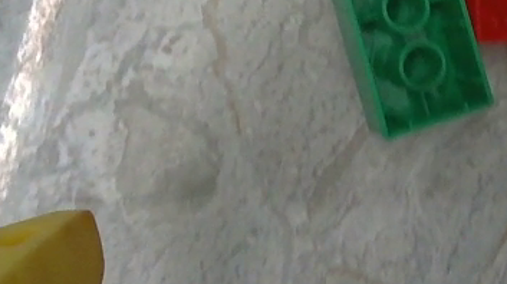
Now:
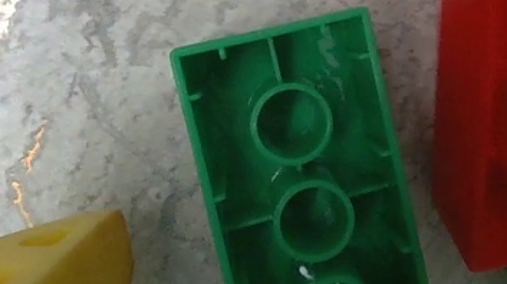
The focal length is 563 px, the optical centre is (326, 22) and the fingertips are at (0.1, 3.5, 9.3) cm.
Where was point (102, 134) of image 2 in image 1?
out of view
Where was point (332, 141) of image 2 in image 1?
out of view
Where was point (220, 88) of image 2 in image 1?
out of view
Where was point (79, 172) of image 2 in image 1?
[246, 7]
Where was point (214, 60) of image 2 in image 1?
out of view
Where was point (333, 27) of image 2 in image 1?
out of view
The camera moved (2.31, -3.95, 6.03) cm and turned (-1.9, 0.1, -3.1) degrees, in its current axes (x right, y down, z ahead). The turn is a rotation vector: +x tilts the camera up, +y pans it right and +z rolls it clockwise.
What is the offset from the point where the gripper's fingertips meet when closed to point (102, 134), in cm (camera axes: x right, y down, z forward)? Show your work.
Same point in image 1: out of view, so can't triangulate
Estimated depth ≈ 10.6 cm
Right of the camera = (x − centre x) × depth / focal length = (102 − 326) × 10.6 / 563 = -4.2 cm
Down from the camera = (y − centre y) × depth / focal length = (134 − 22) × 10.6 / 563 = 2.1 cm
From the fingertips = (right, down, depth) − fingertips = (-4.2, 2.1, 10.6) − (0.1, 3.5, 9.3) = (-4.3, -1.4, 1.3) cm
Between the fingers? no
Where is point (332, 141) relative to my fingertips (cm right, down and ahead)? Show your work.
Same point in image 1: out of view, so can't triangulate
Estimated depth ≈ 9.9 cm
Right of the camera = (x − centre x) × depth / focal length = (332 − 326) × 9.9 / 563 = 0.1 cm
Down from the camera = (y − centre y) × depth / focal length = (141 − 22) × 9.9 / 563 = 2.1 cm
From the fingertips = (right, down, depth) − fingertips = (0.1, 2.1, 9.9) − (0.1, 3.5, 9.3) = (0.0, -1.4, 0.6) cm
Between the fingers? maybe
